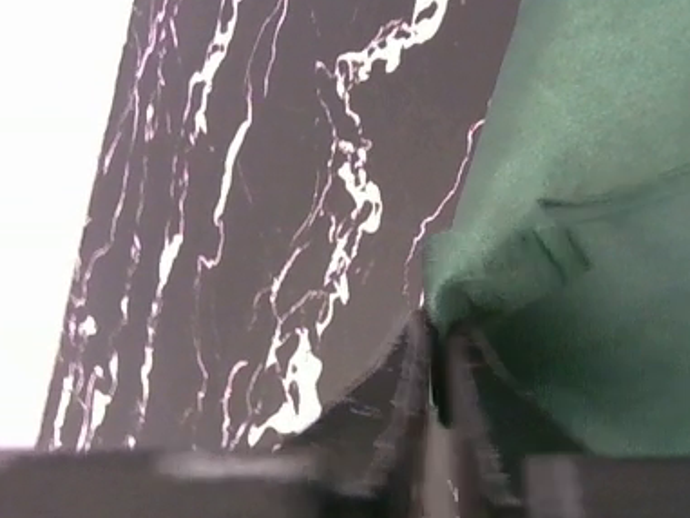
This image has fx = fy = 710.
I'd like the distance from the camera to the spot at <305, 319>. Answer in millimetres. 277mm
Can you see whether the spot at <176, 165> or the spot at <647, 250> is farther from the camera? the spot at <176, 165>
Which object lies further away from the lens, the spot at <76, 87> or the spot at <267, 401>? the spot at <76, 87>
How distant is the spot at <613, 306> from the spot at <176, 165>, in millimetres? 260mm
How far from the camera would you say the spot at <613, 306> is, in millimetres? 159mm
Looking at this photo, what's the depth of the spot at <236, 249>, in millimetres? 318mm
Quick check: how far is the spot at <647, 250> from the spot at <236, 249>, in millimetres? 200mm
